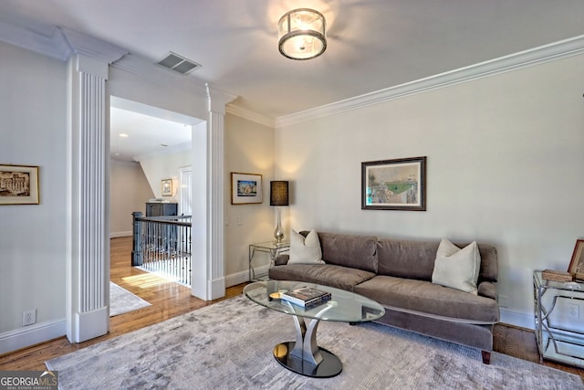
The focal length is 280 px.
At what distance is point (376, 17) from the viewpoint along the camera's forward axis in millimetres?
2242

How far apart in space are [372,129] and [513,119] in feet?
5.03

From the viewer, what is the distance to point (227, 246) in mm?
4223

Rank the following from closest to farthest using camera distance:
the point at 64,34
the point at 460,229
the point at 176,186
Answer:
the point at 64,34 → the point at 460,229 → the point at 176,186

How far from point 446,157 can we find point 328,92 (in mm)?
1680

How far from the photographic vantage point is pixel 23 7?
2.13m

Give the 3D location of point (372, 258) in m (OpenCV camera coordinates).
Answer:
(0.98, 0.77, 3.45)

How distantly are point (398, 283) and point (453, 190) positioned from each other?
129 centimetres

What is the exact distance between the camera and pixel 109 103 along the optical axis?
9.34 ft

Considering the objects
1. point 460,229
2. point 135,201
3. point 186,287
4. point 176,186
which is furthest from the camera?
point 135,201

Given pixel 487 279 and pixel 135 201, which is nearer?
pixel 487 279

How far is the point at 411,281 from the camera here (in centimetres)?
293

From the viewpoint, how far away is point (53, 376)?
2057mm

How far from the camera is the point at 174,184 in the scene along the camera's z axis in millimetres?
7953

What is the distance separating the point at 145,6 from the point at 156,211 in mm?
6132

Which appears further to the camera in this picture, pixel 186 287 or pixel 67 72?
pixel 186 287

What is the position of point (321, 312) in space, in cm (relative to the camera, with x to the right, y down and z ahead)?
(22, 86, 207)

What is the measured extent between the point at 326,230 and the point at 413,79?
2357 mm

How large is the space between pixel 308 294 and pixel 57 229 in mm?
2424

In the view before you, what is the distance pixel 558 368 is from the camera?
2.19 m

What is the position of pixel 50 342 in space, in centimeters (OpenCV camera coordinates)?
(-220, 135, 258)

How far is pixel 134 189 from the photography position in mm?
9906
